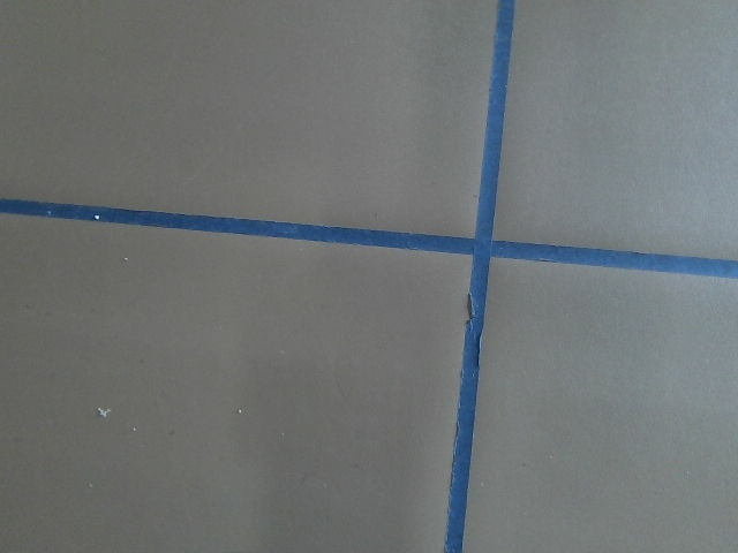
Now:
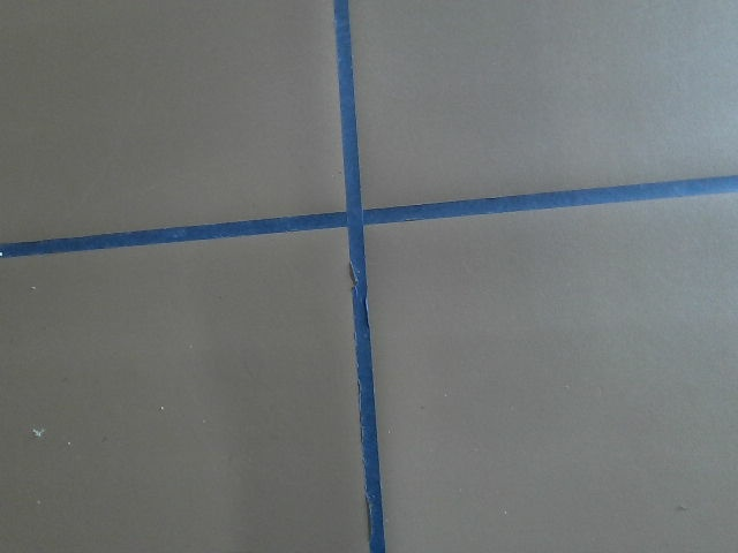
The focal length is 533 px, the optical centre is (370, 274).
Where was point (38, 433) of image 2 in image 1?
[103, 413]
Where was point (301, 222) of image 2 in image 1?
[423, 242]
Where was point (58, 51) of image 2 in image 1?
[195, 17]
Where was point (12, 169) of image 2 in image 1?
[125, 131]
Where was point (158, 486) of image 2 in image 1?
[221, 494]
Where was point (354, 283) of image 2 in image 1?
[470, 317]
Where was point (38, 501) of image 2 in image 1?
[90, 485]
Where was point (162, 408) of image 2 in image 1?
[239, 411]
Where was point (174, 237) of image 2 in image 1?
[284, 233]
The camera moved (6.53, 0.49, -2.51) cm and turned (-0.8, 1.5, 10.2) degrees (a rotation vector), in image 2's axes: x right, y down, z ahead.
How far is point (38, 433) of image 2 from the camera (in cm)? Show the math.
Same point in image 1: (103, 413)
Lens distortion: small
Without the rotation = (103, 413) rotated by (0.8, -1.5, -10.2) degrees = (115, 453)
Disparity in x = 115 − 38 = 77 px
Pixels from centre = 115 − 370 = -255 px
Depth = (focal length × move right − pixels from centre × move ahead) ÷ disparity = (533 × 6.53 − (-255) × (-2.51)) ÷ 77 = (3480.49 − 640.05) ÷ 77 = 2840.44 ÷ 77 = 36.9 cm
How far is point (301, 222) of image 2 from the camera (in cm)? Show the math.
Same point in image 1: (423, 242)
Lens distortion: small
Without the rotation = (423, 242) rotated by (0.8, -1.5, -10.2) degrees = (402, 227)
Disparity in x = 402 − 301 = 101 px
Pixels from centre = 402 − 370 = 32 px
Depth = (focal length × move right − pixels from centre × move ahead) ÷ disparity = (533 × 6.53 − 32 × (-2.51)) ÷ 101 = (3480.49 − (-80.32)) ÷ 101 = 3560.81 ÷ 101 = 35.3 cm
